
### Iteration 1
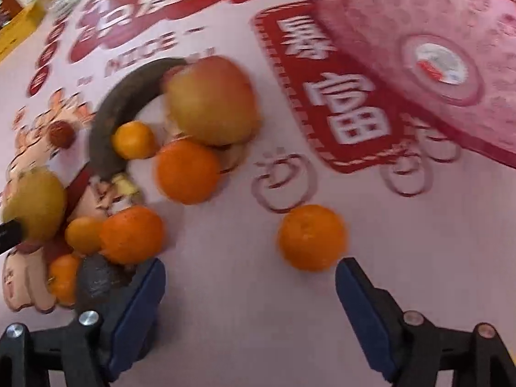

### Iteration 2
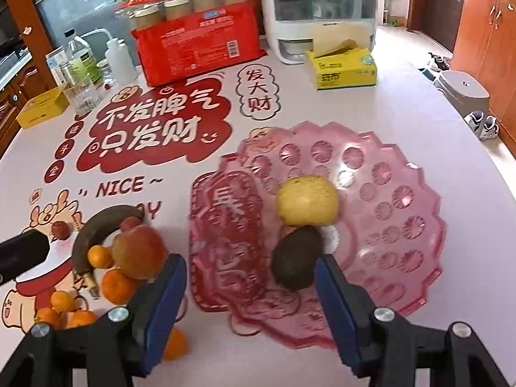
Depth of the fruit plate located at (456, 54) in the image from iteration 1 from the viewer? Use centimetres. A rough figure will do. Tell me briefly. That's 20 centimeters.
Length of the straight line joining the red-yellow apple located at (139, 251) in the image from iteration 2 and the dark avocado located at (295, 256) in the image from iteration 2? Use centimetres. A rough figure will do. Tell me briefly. Roughly 17 centimeters.
